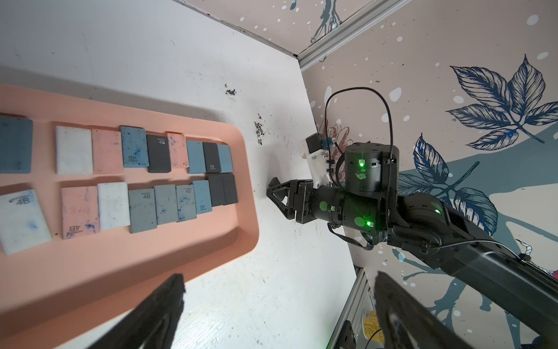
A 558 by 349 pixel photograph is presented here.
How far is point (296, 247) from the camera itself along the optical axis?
1.446ft

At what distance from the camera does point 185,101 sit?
30.5 cm

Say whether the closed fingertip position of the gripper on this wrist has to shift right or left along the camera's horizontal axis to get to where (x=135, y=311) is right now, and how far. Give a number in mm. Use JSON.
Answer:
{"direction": "left", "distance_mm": 51}

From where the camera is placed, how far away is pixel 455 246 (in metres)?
0.226

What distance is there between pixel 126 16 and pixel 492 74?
0.692 metres

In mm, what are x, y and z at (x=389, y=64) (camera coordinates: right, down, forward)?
(312, -278, 548)

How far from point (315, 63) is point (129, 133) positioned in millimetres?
632

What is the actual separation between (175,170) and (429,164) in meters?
0.599

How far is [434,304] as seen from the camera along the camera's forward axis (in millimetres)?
583

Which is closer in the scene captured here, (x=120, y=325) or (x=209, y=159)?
(x=120, y=325)

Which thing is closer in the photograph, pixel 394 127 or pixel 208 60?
pixel 208 60

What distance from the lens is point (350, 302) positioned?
57.6cm

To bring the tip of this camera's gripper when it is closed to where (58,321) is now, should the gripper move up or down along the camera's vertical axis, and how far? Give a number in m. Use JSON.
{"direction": "down", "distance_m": 0.069}

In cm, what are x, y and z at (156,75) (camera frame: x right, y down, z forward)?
(-17.2, -12.6, 27.8)

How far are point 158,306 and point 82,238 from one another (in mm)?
184

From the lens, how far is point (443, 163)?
0.501m

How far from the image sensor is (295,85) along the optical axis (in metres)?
0.596

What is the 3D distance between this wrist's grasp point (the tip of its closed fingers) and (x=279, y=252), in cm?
31.9

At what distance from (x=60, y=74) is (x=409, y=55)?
2.233ft

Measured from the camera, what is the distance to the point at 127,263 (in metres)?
0.211

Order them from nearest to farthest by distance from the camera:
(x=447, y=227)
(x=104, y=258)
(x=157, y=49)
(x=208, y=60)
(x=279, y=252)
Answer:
(x=104, y=258), (x=447, y=227), (x=157, y=49), (x=208, y=60), (x=279, y=252)

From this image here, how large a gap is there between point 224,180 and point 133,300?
0.566 ft

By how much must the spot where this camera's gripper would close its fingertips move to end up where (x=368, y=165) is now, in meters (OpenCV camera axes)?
(0.117, -0.056, 0.158)

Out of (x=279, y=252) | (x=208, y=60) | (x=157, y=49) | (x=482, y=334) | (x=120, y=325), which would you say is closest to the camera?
(x=120, y=325)

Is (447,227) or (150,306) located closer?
(150,306)

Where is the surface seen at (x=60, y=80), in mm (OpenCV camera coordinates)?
(-224, -86, 200)

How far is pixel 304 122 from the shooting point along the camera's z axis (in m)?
0.589
